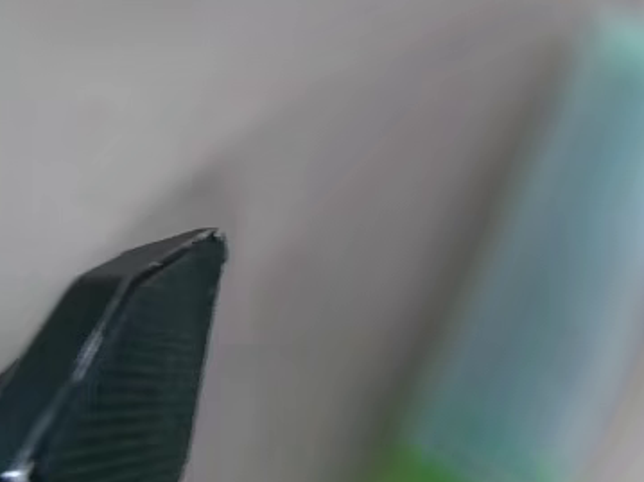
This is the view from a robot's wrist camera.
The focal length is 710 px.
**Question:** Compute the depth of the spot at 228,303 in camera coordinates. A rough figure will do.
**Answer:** Around 0.11m.

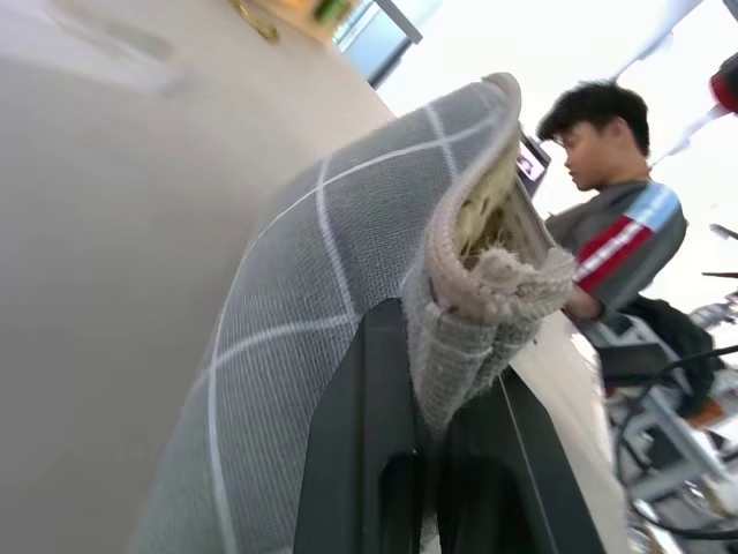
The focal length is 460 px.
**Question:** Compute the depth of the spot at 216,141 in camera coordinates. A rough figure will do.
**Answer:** Around 0.23m.

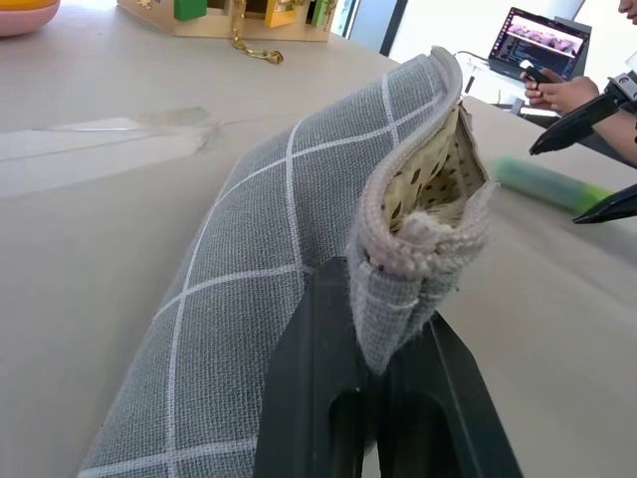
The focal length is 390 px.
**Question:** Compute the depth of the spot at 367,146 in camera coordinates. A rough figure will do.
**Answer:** Around 0.12m.

